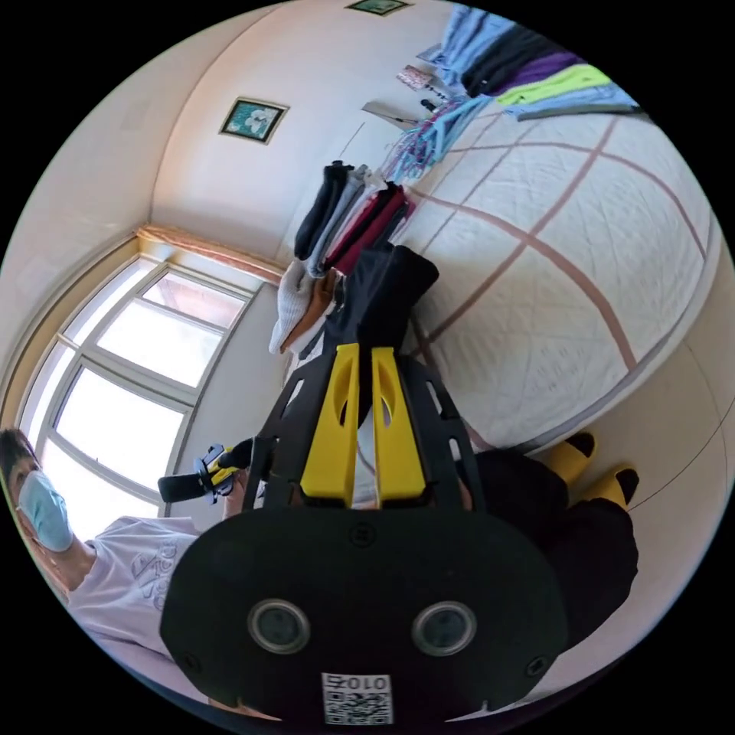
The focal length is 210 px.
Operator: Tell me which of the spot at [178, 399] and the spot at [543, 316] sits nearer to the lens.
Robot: The spot at [543, 316]
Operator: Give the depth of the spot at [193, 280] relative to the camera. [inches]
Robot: 70.7 inches
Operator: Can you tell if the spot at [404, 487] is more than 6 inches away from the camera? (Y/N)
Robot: N
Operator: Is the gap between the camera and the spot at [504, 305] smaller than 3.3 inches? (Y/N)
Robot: N
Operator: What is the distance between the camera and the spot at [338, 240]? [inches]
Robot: 22.2 inches
